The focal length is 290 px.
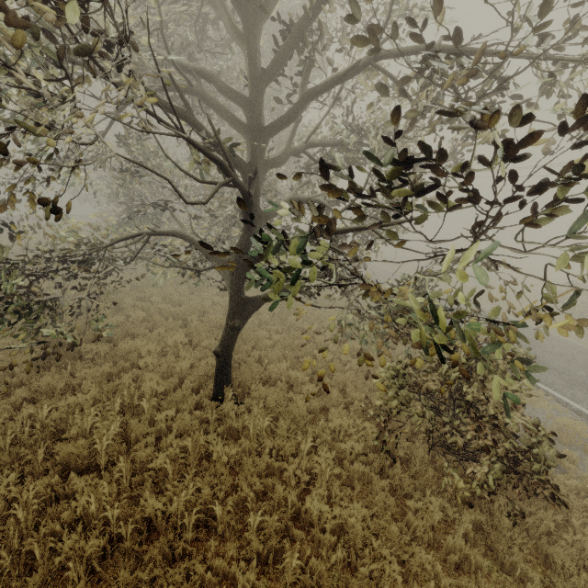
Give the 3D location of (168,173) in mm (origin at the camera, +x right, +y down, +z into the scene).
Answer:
(-3639, -3506, 8531)

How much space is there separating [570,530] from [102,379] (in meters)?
9.84

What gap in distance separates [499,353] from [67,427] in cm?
724

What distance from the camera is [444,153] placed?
2164 millimetres

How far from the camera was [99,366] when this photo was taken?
296 inches

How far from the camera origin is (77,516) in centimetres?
446

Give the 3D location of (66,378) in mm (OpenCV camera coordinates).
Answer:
(-5520, 2063, 7137)

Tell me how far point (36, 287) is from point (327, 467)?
23.1 ft

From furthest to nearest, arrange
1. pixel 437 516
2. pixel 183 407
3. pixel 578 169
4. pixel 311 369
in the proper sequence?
pixel 311 369 → pixel 183 407 → pixel 437 516 → pixel 578 169

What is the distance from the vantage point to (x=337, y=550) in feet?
14.2

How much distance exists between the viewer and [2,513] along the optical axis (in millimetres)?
4250

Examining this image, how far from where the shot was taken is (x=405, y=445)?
6.30 meters

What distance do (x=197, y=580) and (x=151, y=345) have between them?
20.4 ft

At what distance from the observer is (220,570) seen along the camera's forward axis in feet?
13.0

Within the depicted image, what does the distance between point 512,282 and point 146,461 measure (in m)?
6.31

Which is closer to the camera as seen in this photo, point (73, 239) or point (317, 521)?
point (317, 521)

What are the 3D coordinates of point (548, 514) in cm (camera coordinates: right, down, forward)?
(420, 364, 485)

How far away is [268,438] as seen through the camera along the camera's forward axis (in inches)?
236

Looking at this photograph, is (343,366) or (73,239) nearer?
(73,239)

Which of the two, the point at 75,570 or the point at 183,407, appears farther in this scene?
the point at 183,407

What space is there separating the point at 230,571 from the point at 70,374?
21.6 feet

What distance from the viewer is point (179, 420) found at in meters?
6.16

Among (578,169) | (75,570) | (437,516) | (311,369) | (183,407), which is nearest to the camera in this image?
(578,169)
